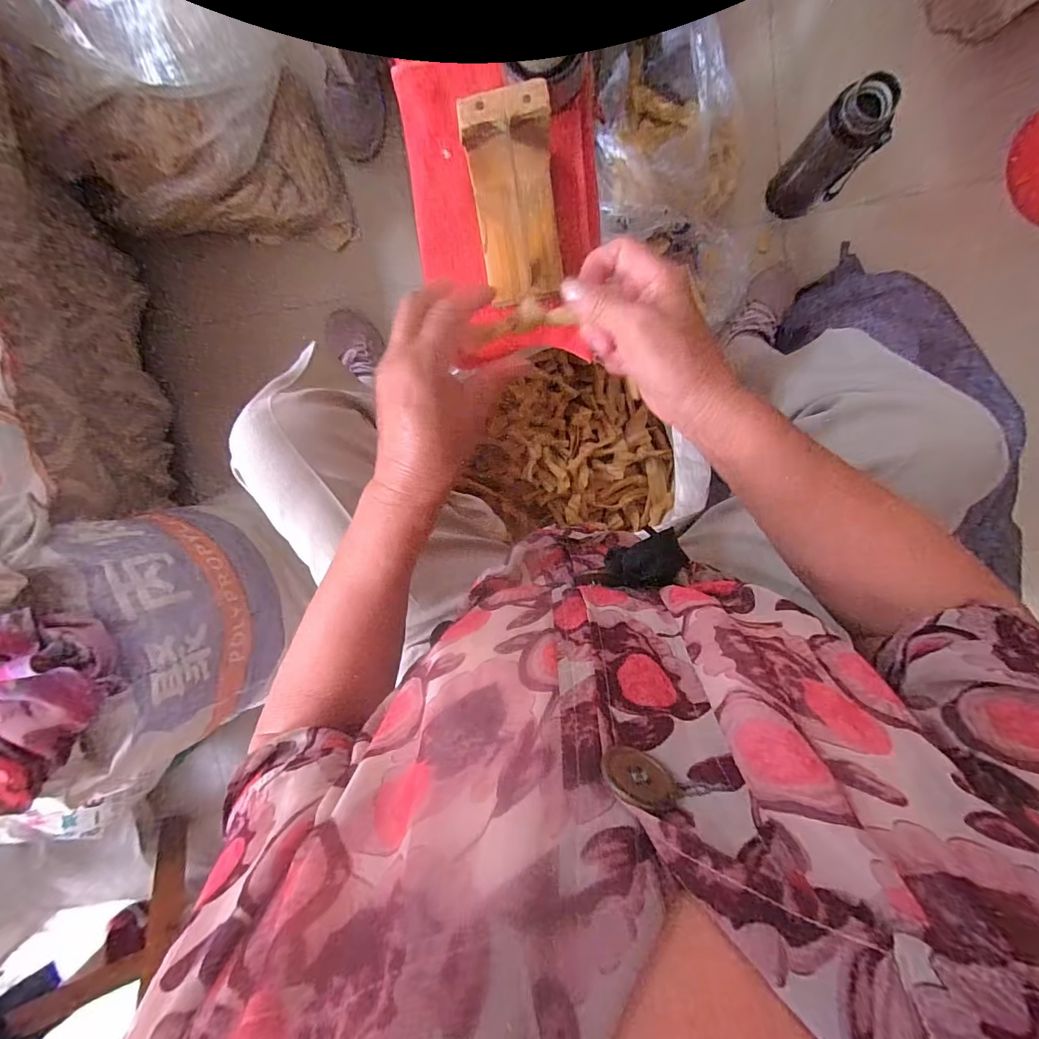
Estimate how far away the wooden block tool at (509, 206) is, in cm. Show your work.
Edges: (500, 87), (541, 300)
Real size across the view ≈ 15.3 cm
Size in the image = sqrt((541 - 500)^2 + (300 - 87)^2) = 217 px
Focal length ≈ 460 px
Depth = focal length * real size / size in the image = 460 * 15.3 / 217 = 32.4 cm
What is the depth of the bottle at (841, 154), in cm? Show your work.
Edges: (895, 77), (775, 218)
Real size across the view ≈ 24.8 cm
Size in the image = sqrt((895 - 775)^2 + (218 - 77)^2) = 185 px
Depth = focal length * real size / size in the image = 460 * 24.8 / 185 = 61.7 cm
